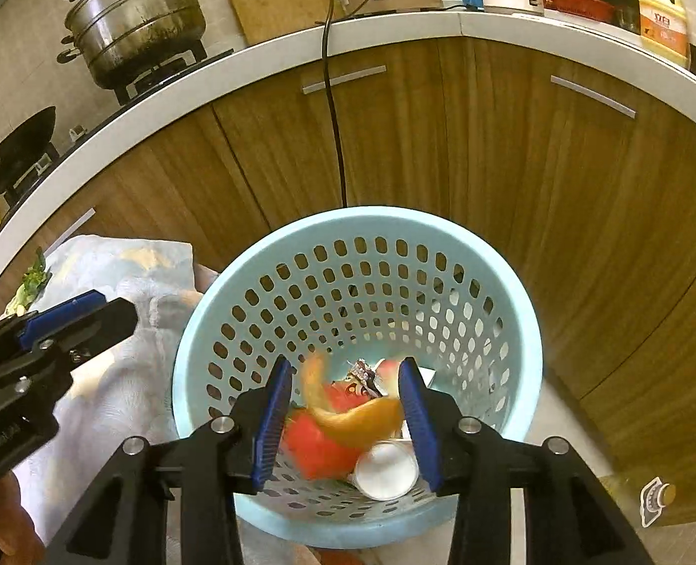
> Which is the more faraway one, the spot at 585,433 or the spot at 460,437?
Probably the spot at 585,433.
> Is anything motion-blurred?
Yes, the orange-yellow curved item
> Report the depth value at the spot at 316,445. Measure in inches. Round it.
9 inches from the camera.
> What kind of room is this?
A kitchen
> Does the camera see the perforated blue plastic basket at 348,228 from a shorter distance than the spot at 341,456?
No.
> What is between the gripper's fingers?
A curved orange-yellow item, possibly falling
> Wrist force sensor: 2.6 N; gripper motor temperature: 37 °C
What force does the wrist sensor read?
The wrist force sensor reads 2.6 N.
